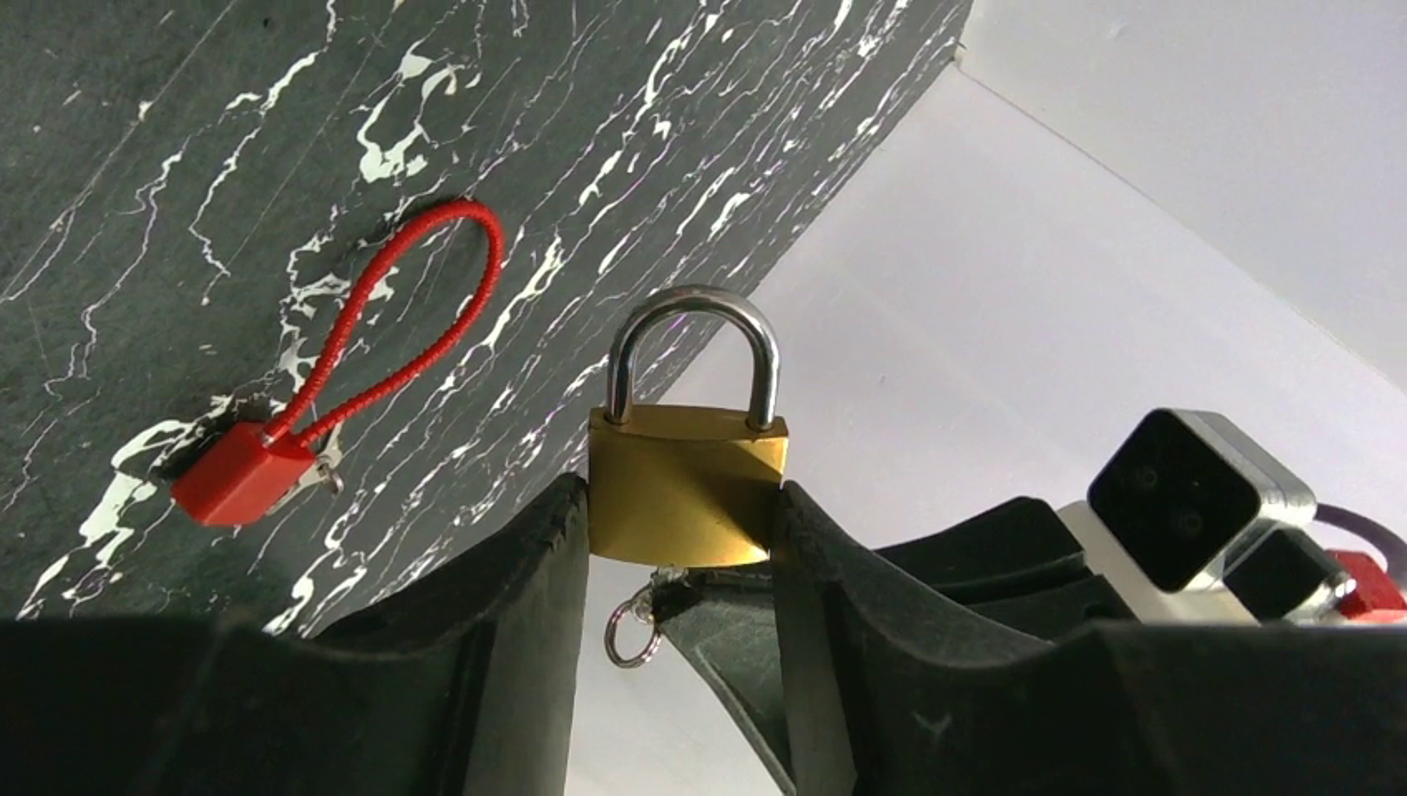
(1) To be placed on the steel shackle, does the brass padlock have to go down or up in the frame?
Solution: up
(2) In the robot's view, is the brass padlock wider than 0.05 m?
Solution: no
